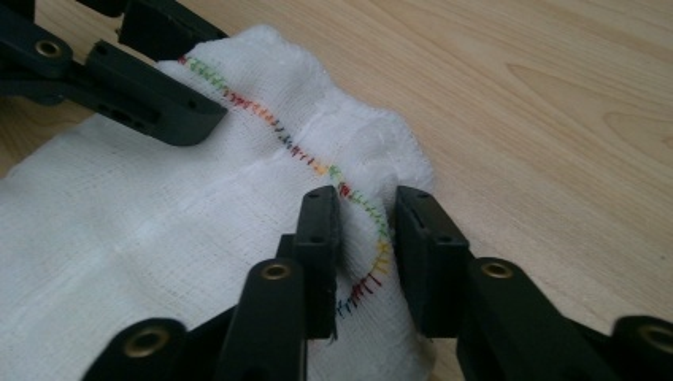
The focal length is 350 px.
How far away does the cloth at x=145, y=223 sit from the point where this was shot? In inches, please.
The camera is 3.8 inches from the cloth at x=145, y=223.
depth from camera for the surface at x=584, y=156
In inches, please.
4.7 inches, roughly.
What is the depth value of the surface at x=100, y=157? In inches, please.
Depth: 4.2 inches.
Next, the distance between the cloth at x=145, y=223 and the surface at x=627, y=237. In inches, please.
Straight line: 5.7 inches.
How far is it from the surface at x=221, y=99 over to the surface at x=584, y=156? In inches, please.
approx 4.9 inches
Does the surface at x=221, y=99 fall at a range of less than 1.8 inches from the camera?
Nope
